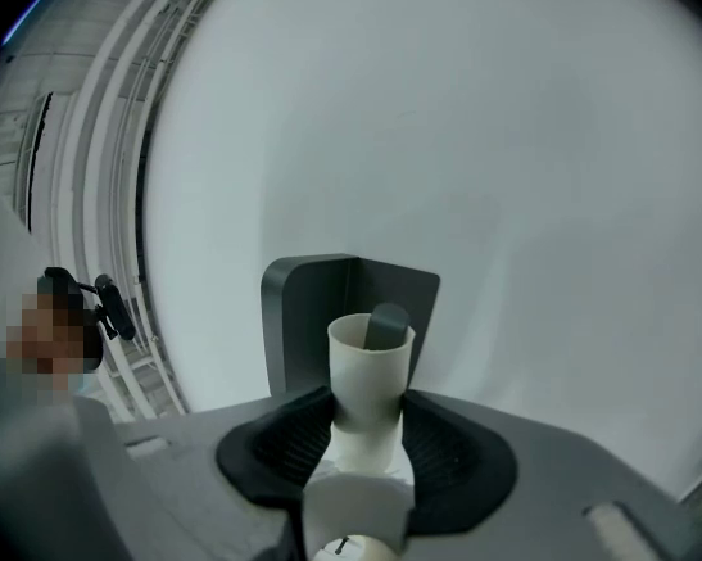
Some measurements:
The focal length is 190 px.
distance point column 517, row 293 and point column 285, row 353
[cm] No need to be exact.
20 centimetres.
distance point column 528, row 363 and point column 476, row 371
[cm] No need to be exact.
5 centimetres.
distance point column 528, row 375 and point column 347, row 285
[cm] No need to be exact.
21 centimetres.
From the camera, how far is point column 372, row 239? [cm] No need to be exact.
20 centimetres.
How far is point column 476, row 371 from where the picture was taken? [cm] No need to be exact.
16 centimetres.
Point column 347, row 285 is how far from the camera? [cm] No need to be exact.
20 centimetres.
